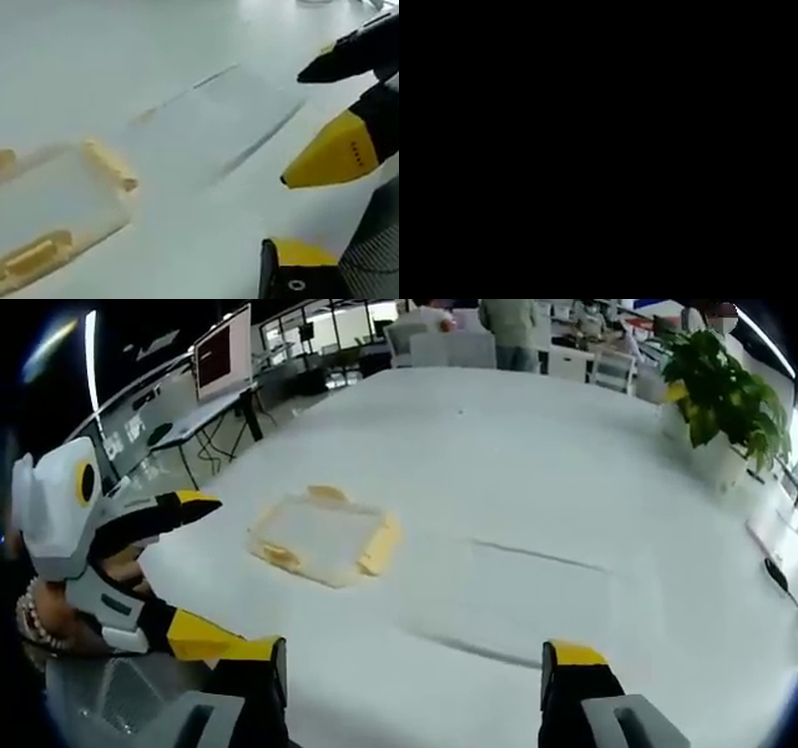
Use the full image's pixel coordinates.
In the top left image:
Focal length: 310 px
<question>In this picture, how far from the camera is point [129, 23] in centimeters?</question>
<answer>About 49.9 cm.</answer>
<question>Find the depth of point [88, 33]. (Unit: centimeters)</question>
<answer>46.4 cm or so.</answer>
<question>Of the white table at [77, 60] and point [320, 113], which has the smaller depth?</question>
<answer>Point [320, 113] sits closer.</answer>
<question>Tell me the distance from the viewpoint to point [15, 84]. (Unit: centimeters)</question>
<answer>34.0 cm.</answer>
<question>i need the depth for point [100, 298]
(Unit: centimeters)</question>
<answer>Approximately 17.7 cm.</answer>
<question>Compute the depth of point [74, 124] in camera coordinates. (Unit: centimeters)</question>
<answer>Somewhere near 29.5 cm.</answer>
